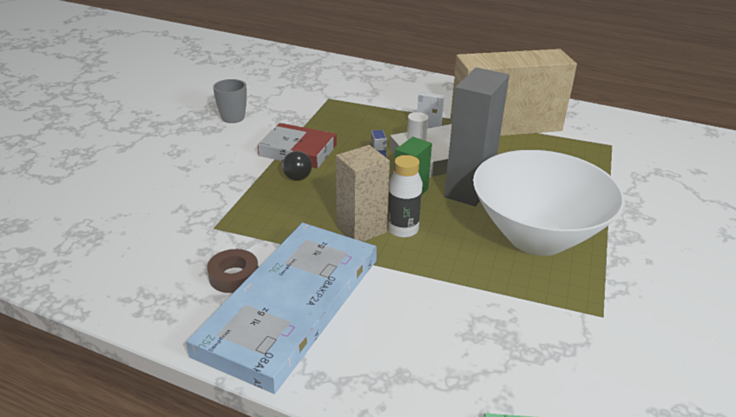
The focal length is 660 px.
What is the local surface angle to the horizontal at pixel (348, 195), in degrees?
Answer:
90°
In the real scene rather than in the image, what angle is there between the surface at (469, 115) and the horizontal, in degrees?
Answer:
90°
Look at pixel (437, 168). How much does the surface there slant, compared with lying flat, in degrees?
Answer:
90°
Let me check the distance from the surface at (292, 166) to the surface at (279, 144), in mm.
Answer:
86 mm
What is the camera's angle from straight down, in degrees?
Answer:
55°
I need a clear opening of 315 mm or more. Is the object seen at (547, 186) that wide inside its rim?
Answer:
no
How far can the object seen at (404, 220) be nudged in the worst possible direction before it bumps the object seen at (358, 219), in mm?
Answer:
5 mm
